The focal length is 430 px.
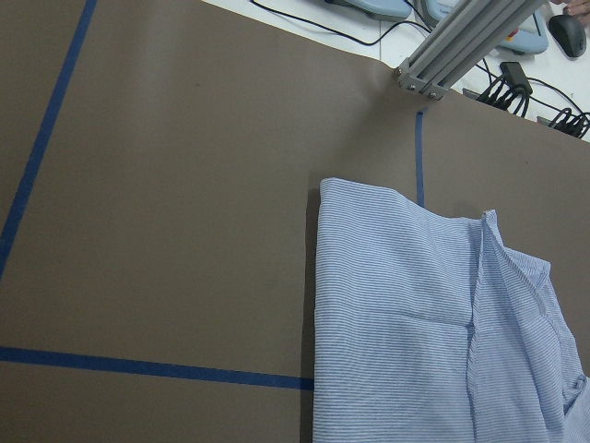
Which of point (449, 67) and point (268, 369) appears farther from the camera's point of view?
point (449, 67)

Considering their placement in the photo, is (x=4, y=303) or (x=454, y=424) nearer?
(x=4, y=303)

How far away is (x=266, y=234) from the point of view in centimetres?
42.3

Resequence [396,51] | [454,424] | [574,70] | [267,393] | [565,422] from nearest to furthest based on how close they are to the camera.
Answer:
[267,393], [454,424], [565,422], [396,51], [574,70]

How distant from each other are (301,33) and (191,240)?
0.440 m

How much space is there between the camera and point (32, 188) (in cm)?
35.8

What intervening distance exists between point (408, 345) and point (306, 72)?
1.083 ft

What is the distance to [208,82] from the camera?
1.502ft

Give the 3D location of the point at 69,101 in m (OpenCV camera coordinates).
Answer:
(-0.208, -0.113, 0.395)

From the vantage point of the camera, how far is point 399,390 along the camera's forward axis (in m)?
0.410

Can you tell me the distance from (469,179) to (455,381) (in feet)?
0.839

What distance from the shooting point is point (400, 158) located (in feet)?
1.719

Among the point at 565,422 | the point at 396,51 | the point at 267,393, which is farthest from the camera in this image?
the point at 396,51

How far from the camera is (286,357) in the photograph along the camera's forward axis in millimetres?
389

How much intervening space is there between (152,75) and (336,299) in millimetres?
291

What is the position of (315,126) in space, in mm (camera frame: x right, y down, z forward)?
(23, -111, 491)

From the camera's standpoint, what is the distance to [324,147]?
487 millimetres

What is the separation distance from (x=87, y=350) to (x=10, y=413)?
62 mm

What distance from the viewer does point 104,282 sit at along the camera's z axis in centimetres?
35.4

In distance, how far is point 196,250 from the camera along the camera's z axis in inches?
15.41

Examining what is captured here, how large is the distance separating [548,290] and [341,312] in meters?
0.295

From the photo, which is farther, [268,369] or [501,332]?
[501,332]

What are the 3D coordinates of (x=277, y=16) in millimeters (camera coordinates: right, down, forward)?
(-28, -326, 673)
